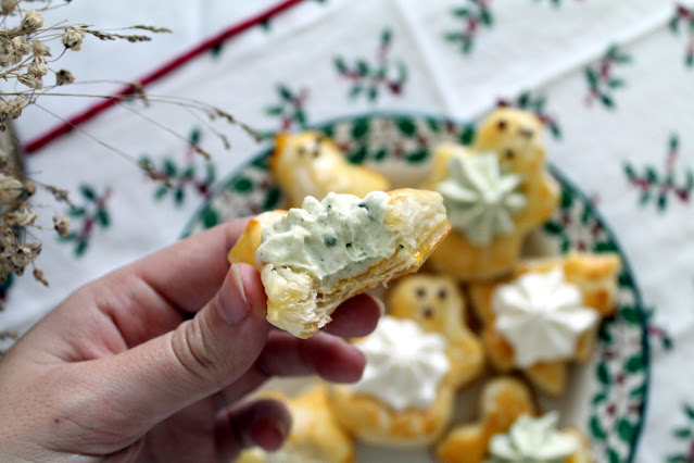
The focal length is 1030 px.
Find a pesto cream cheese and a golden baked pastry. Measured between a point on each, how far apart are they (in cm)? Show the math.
Pesto cream cheese: at (330, 236), depth ≈ 29.7 cm
Golden baked pastry: at (338, 250), depth ≈ 29.7 cm
Gap across the image ≈ 0.5 cm
Depth gap = 29.7 − 29.7 = 0.0 cm
Total distance = √(gap across the image² + depth gap²) = √(0.5² + 0.0²) = 0.5 cm
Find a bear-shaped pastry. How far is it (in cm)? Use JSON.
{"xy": [411, 365], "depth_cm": 44.1}
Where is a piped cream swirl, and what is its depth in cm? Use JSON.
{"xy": [541, 316], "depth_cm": 44.5}
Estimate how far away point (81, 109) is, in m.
0.482
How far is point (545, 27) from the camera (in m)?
0.499
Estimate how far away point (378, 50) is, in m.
0.501
